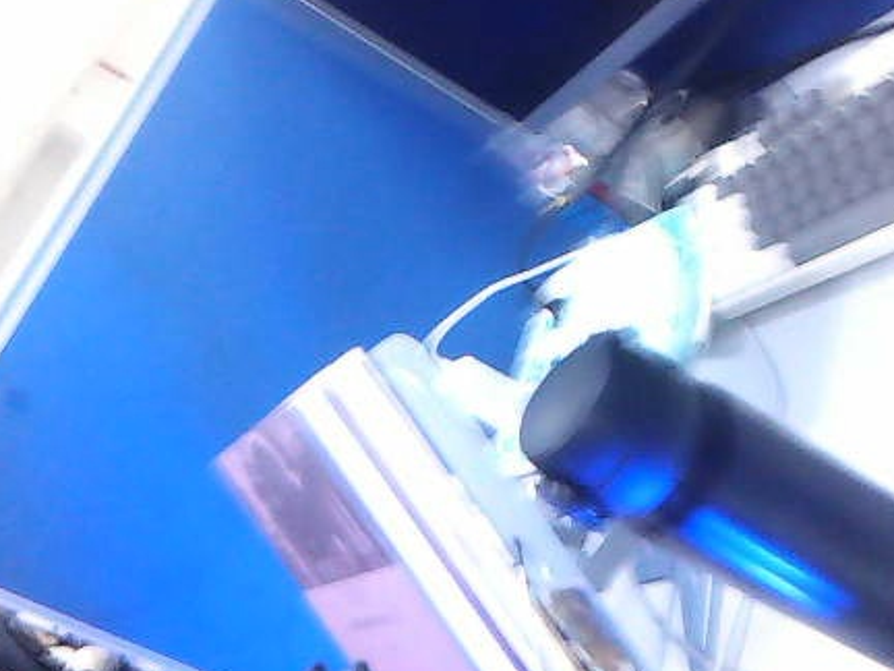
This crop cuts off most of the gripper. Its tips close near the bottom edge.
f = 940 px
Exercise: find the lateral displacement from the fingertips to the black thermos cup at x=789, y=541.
13.9 cm to the right.
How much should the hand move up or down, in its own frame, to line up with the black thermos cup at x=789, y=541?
17.7 cm down.
